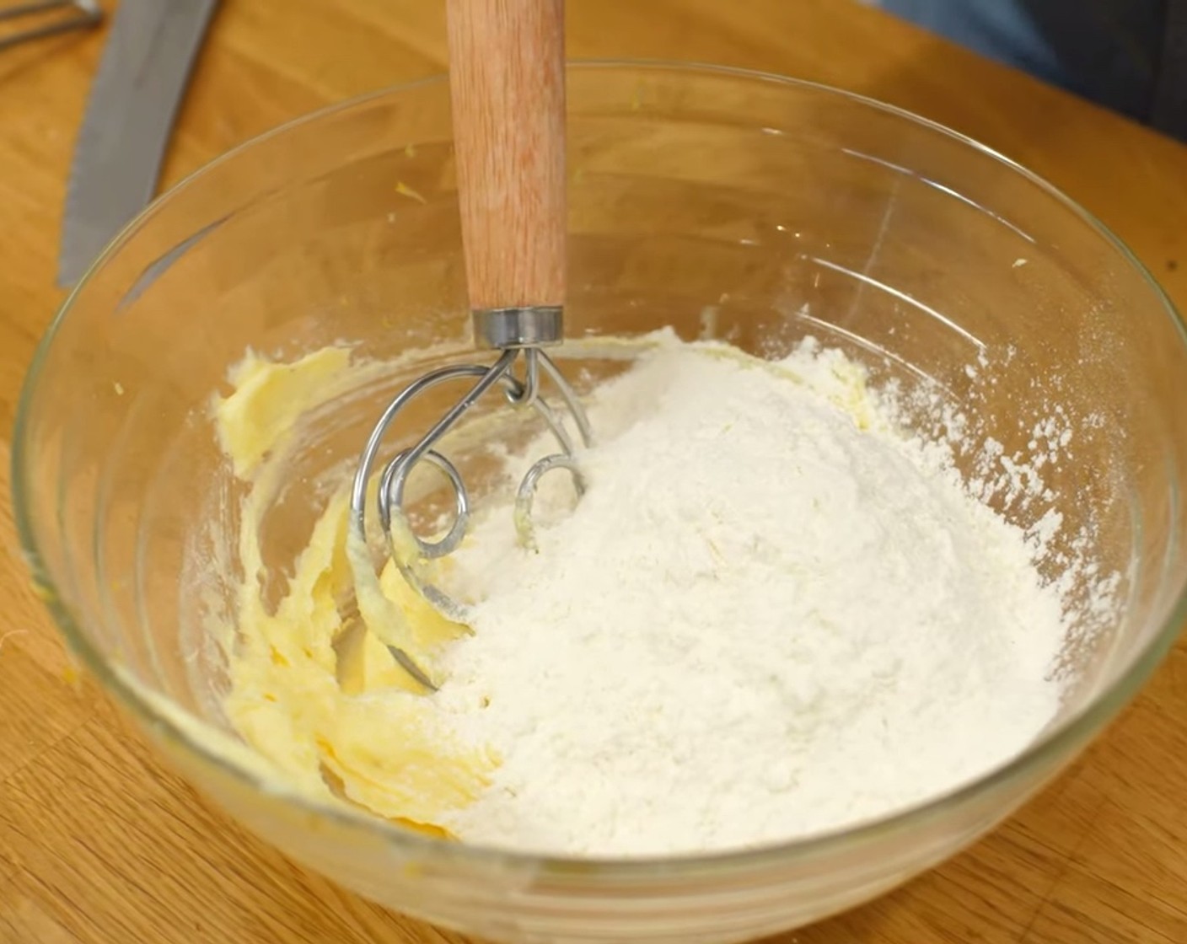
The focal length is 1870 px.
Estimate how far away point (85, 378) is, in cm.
43.5
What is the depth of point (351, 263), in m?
0.509
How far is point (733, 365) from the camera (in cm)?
52.1
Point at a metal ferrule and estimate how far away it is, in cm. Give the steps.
Position in the image: (519, 327)
Edge pixels: (474, 329), (563, 324)
Size in pixels = √((563 − 474)² + (329 − 324)²) = 89 px
Real size ≈ 2.2 cm
Distance = focal length × real size / size in pixels = 1870 × 2.2 / 89 = 46.2 cm
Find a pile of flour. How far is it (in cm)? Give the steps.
Position in the image: (743, 624)
Edge pixels: (444, 709), (1033, 548)
Size in pixels = √((1033 − 444)² + (709 − 548)²) = 611 px
Real size ≈ 14.6 cm
Distance = focal length × real size / size in pixels = 1870 × 14.6 / 611 = 44.7 cm
